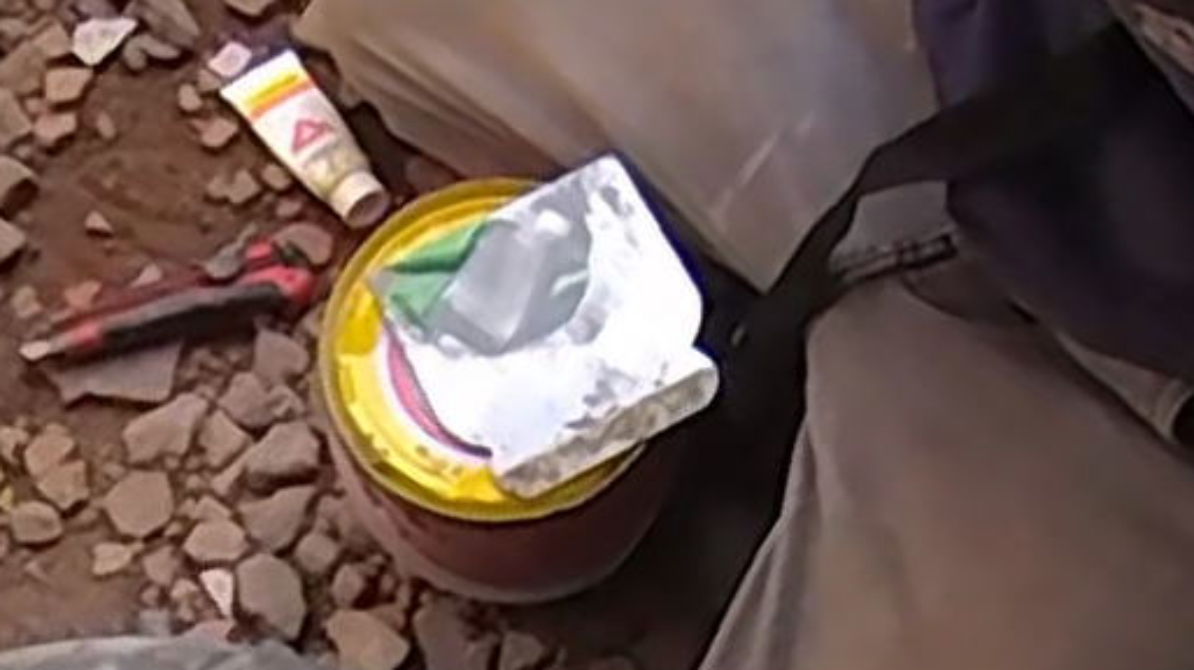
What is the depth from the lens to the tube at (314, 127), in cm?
95.8
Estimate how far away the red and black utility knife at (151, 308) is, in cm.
91.7
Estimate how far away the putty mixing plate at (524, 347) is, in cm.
74.8
